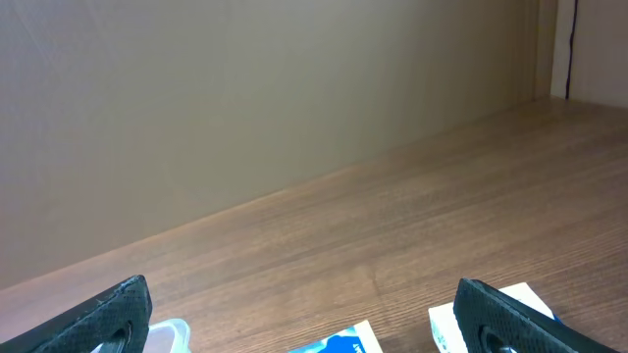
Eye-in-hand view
[request] The point at (130, 335) is how far from the camera? A rough figure will do.
[reply] Its depth is about 8 cm.
[request] The beige wall @ (246, 89) is how far from the camera? A rough figure will do.
[reply] Its depth is about 55 cm.
[request] The point at (613, 328) is how far from the camera? A rough figure will do.
[reply] Its depth is about 23 cm.
